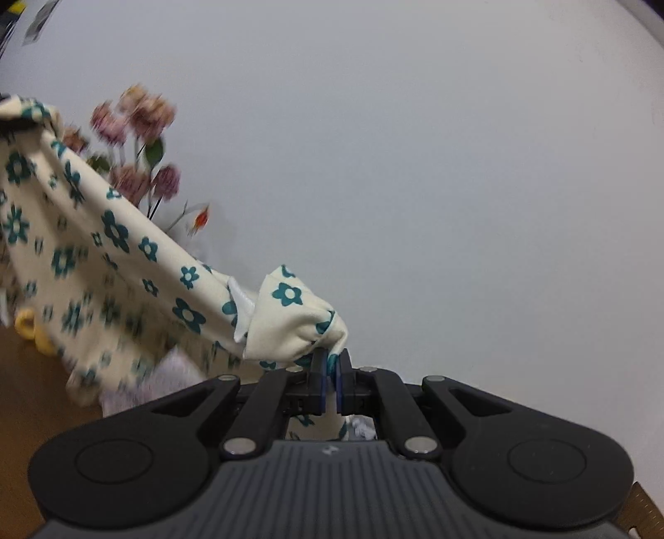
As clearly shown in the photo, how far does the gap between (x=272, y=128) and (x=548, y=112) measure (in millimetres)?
677

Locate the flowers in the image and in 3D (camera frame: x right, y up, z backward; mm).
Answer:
(140, 124), at (-311, 257, -388)

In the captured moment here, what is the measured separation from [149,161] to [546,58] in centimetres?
94.8

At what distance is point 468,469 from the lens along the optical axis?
0.047 meters

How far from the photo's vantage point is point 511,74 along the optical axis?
20.97 inches

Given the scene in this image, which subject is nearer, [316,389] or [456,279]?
[316,389]

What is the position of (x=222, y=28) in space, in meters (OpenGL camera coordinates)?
(-0.303, 0.700, -0.603)

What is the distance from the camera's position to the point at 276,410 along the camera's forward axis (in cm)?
7.3

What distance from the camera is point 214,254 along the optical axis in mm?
721

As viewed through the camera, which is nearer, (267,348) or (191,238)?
(267,348)

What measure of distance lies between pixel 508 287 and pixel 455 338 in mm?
174

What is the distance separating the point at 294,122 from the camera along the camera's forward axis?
25.02 inches

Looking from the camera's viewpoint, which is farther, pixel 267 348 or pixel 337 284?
pixel 337 284

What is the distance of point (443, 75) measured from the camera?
563mm

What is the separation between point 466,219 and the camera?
0.624 metres

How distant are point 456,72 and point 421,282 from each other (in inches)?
19.87

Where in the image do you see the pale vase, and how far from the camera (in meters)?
(196, 246), 0.725 meters

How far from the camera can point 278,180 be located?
667mm

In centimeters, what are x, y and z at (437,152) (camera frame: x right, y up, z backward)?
(22.7, 28.0, -60.6)
